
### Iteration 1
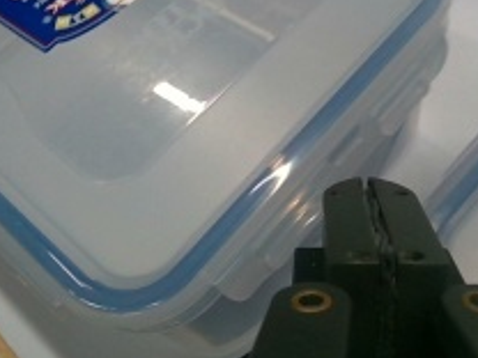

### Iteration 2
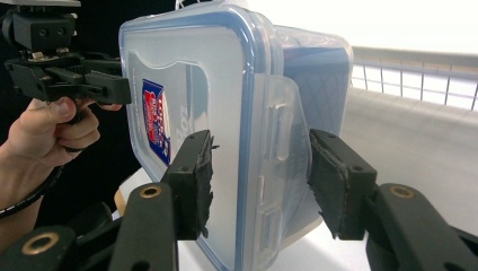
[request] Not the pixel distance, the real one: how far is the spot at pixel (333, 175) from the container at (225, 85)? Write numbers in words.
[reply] two inches
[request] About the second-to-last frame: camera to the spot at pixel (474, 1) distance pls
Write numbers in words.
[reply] eight inches
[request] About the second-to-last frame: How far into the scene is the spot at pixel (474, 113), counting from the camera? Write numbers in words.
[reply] seven inches
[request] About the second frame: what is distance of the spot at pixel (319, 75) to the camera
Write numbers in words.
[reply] four inches
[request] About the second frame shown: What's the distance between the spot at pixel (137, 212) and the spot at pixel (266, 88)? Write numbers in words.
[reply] two inches
